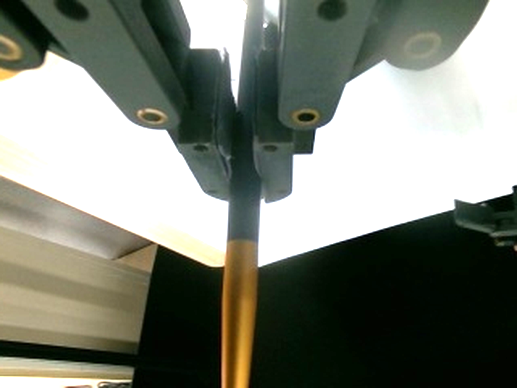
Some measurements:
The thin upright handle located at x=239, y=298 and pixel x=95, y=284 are 166.2 cm apart.
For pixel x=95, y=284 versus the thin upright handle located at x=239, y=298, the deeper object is pixel x=95, y=284.
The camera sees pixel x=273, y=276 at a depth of 103.8 cm.
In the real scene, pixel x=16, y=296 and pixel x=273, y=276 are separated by 94.1 cm, point to point.
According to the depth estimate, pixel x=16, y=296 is 129.2 cm from the camera.
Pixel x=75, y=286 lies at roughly 147.1 cm from the camera.
